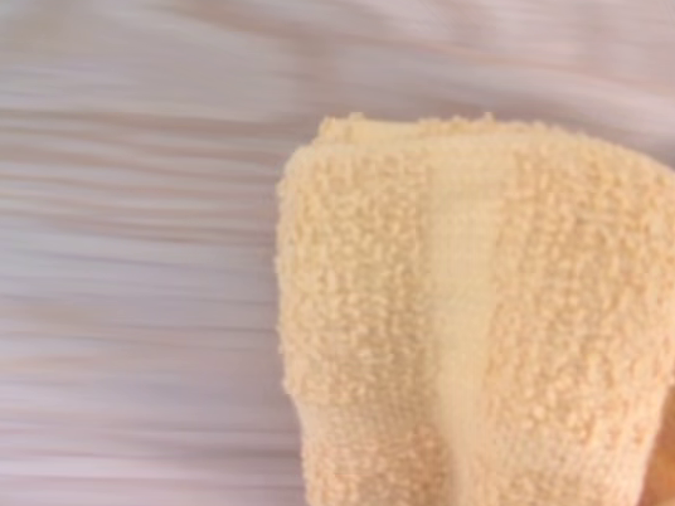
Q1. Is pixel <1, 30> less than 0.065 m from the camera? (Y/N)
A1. N

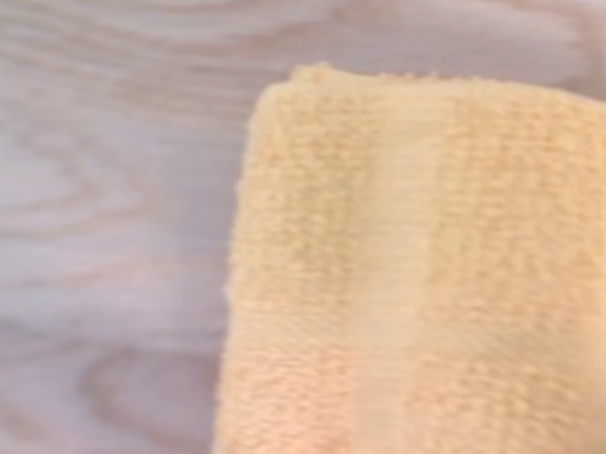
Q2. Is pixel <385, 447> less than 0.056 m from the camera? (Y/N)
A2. N

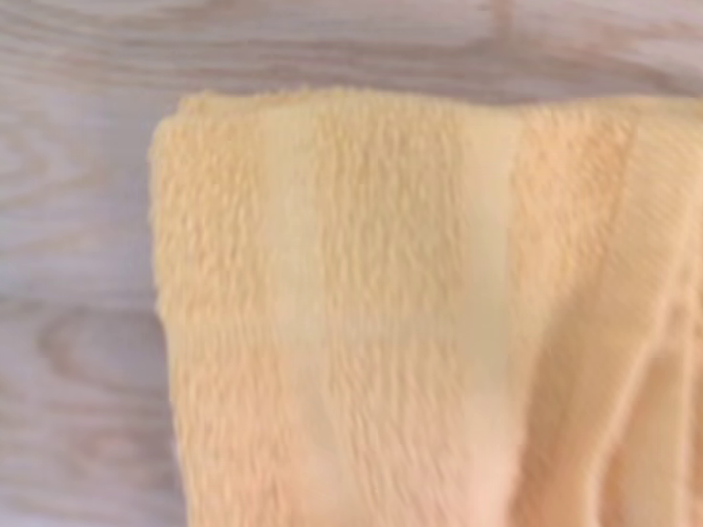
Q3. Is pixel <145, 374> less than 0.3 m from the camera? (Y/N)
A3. Y

